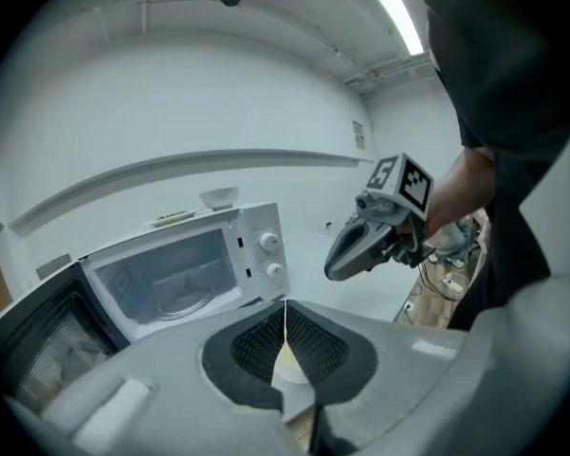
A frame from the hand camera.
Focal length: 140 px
Prompt: Which is at less depth: the open microwave at column 177, row 266 or the spot at column 157, row 236?
(A) the open microwave at column 177, row 266
(B) the spot at column 157, row 236
Response: B

Prompt: Is the spot at column 271, row 160 or is the spot at column 201, row 256 the farther one from the camera?
(A) the spot at column 201, row 256
(B) the spot at column 271, row 160
Response: B

Prompt: Relative to the camera, is the spot at column 278, row 206 nearer than the spot at column 350, row 264?
(A) Yes
(B) No
Response: B

Prompt: how far away is the spot at column 318, row 299 from the open microwave at column 177, row 266
(A) 28cm
(B) 49cm
Response: B

Prompt: How much is the distance from the spot at column 157, row 236 to the spot at column 271, row 160?
(A) 155cm
(B) 264cm
Response: A

Prompt: Report the point-to-point distance between the spot at column 277, row 240 and the spot at column 350, row 264.
(A) 17cm
(B) 27cm
Response: A

Prompt: Tell me if the spot at column 318, row 299 is nearer to the camera than 20cm.
(A) Yes
(B) No
Response: B

Prompt: Say how far the spot at column 278, row 206 is from the spot at column 201, row 256.
(A) 73cm
(B) 127cm
Response: B

